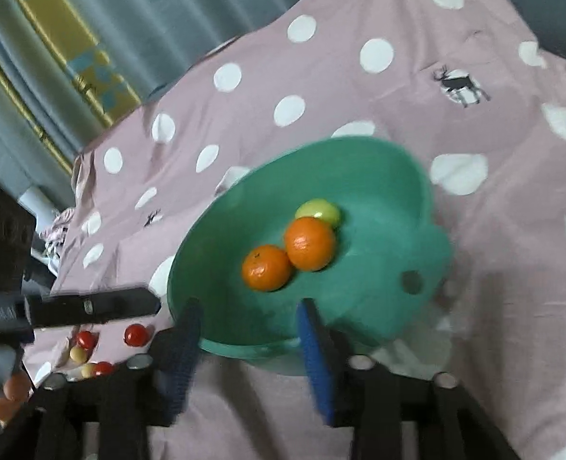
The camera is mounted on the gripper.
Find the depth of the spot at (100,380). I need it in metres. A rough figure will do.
0.07m
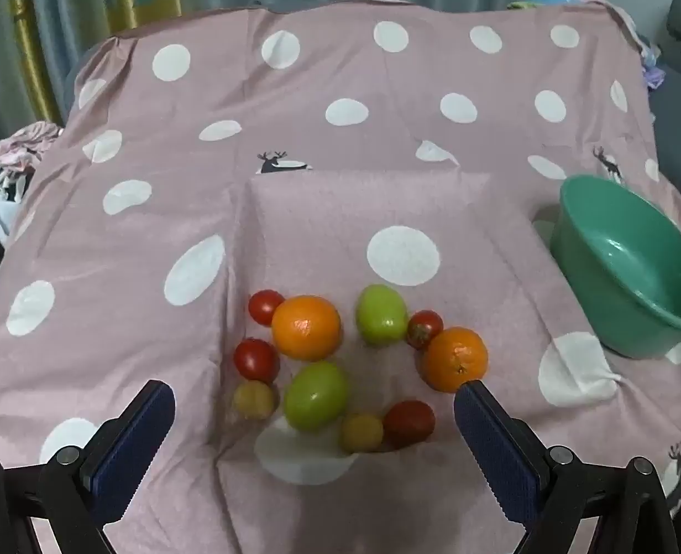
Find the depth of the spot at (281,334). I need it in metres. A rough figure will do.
0.21m
